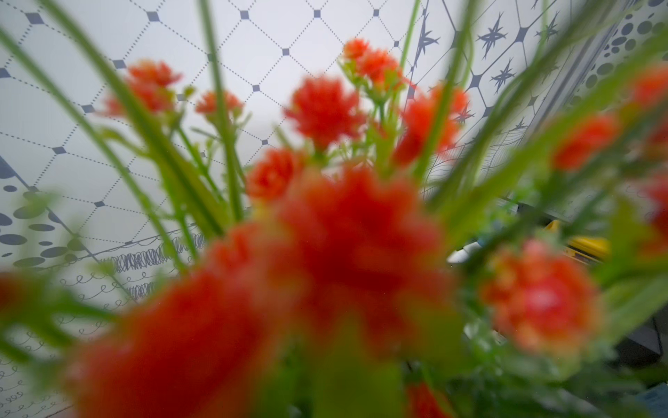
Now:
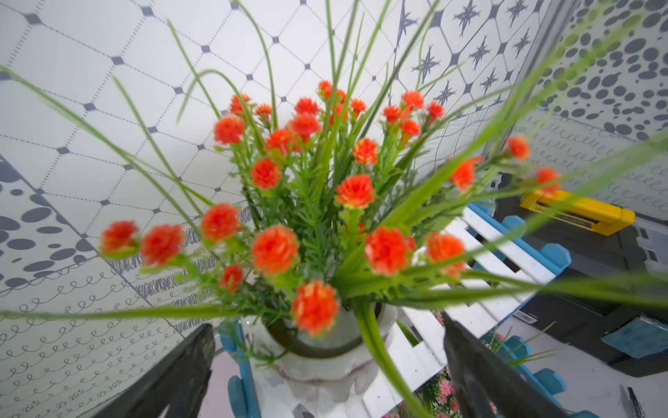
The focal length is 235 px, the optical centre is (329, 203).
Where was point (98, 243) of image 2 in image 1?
[90, 243]
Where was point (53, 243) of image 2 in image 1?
[44, 241]
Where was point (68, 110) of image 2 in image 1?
[66, 110]
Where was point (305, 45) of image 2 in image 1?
[317, 58]
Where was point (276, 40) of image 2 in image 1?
[286, 52]
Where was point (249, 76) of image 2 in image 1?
[256, 87]
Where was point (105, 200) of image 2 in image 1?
[100, 201]
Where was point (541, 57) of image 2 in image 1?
[570, 84]
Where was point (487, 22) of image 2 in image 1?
[513, 45]
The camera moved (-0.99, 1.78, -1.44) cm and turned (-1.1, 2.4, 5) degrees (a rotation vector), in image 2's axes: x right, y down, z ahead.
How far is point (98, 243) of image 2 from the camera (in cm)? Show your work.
Same point in image 1: (90, 243)
Lens distortion: small
With the camera's turn undone = (90, 243) rotated by (1.1, -2.4, -5) degrees = (75, 262)
Shift in x = 75 - 98 = -23 px
Pixels from centre = 75 - 329 = -254 px
Depth = (focal length * move right - pixels from centre * move ahead) / shift = (235 * (-0.99) - (-254) * (-1.44)) / (-23) = (-232.65 - 365.76) / (-23) = -598.41 / (-23) = 26.0 cm
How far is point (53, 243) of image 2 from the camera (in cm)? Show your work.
Same point in image 1: (44, 241)
Lens distortion: small
With the camera's turn undone = (44, 241) rotated by (1.1, -2.4, -5) degrees = (24, 265)
Shift in x = 24 - 53 = -29 px
Pixels from centre = 24 - 329 = -305 px
Depth = (focal length * move right - pixels from centre * move ahead) / shift = (235 * (-0.99) - (-305) * (-1.44)) / (-29) = (-232.65 - 439.2) / (-29) = -671.85 / (-29) = 23.2 cm
